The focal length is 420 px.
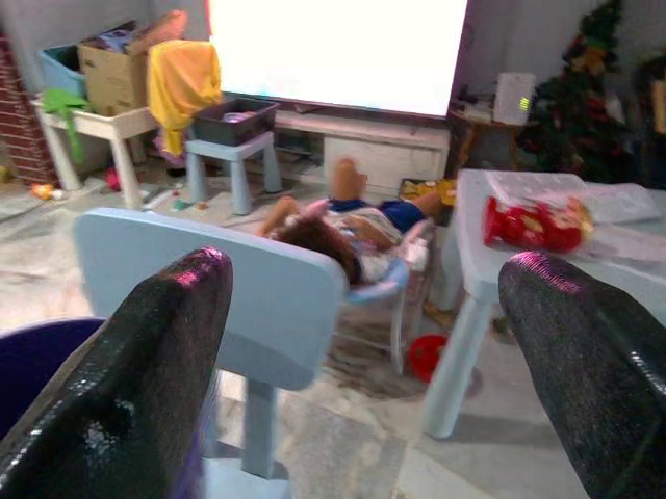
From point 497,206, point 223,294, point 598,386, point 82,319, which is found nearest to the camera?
point 598,386

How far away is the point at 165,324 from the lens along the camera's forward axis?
6.6cm

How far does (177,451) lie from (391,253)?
3.459 feet

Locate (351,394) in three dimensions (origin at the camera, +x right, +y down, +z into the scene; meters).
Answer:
(0.046, 0.375, 1.043)

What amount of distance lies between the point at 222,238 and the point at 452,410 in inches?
26.66

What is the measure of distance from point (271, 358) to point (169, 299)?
46.5cm

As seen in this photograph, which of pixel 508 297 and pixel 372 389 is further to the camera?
pixel 372 389

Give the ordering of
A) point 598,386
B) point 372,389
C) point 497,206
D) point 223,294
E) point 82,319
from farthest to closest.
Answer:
1. point 372,389
2. point 497,206
3. point 82,319
4. point 223,294
5. point 598,386

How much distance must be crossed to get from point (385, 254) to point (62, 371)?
105.4 cm

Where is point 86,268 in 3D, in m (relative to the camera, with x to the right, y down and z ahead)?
(-0.327, 0.034, 0.560)

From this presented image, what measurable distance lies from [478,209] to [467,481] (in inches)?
22.74

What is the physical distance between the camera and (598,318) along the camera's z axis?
2.71 inches

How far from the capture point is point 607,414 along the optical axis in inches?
2.61

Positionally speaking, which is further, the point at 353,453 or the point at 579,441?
the point at 353,453

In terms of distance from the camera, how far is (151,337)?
0.206ft

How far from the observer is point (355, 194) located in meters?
1.234

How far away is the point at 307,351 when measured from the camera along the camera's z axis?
0.493 meters

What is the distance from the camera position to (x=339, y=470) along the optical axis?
0.895 meters

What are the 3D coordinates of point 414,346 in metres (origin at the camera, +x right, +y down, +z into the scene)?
(0.213, 0.269, 1.095)

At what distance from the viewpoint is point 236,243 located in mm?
474

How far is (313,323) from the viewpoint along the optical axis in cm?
47.7

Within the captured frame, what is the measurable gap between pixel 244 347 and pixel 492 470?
0.684 metres

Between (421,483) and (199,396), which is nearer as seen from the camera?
(199,396)
